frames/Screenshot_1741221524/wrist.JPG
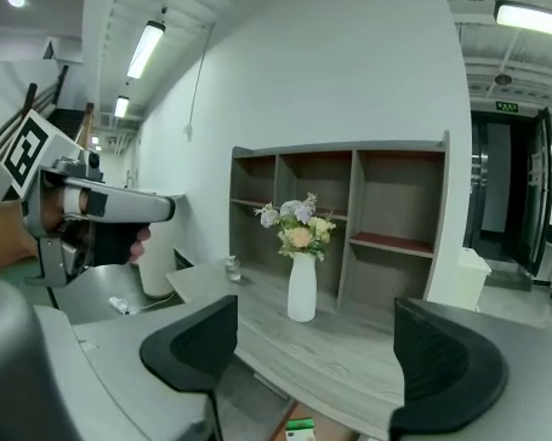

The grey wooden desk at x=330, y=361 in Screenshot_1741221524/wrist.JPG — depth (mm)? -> Around 373 mm.
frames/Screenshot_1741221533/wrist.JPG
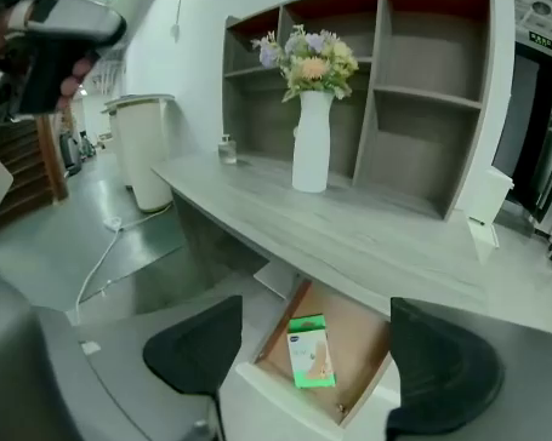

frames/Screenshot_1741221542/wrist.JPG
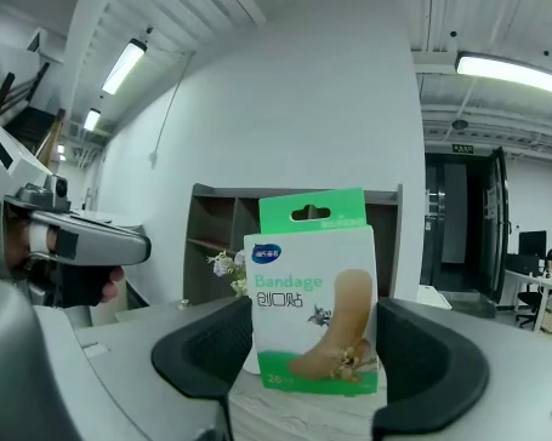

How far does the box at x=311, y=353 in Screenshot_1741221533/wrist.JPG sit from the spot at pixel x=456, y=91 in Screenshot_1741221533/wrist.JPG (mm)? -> About 673 mm.
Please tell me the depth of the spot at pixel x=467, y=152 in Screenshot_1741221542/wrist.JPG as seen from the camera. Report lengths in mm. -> It's roughly 1533 mm from the lens.
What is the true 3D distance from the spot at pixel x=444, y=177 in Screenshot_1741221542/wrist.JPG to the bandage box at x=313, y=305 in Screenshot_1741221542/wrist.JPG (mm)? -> I'd say 3600 mm.
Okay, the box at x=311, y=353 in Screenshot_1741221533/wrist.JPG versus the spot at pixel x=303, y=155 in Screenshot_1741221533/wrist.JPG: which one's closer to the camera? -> It's the box at x=311, y=353 in Screenshot_1741221533/wrist.JPG.
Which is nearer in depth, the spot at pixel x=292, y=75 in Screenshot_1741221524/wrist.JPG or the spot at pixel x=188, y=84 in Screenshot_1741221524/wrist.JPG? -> the spot at pixel x=292, y=75 in Screenshot_1741221524/wrist.JPG
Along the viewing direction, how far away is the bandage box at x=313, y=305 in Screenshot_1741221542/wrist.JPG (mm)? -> Estimated at 85 mm.
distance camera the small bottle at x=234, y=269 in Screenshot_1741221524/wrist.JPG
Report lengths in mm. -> 792 mm, roughly.
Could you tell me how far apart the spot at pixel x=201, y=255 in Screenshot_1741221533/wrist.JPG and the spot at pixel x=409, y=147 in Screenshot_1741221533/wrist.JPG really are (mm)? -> Around 984 mm.
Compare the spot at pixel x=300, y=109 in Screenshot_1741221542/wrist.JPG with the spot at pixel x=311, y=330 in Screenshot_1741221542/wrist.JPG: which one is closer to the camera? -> The closer one is the spot at pixel x=311, y=330 in Screenshot_1741221542/wrist.JPG.
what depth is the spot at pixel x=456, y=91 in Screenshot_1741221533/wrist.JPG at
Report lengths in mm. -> I'd say 250 mm.
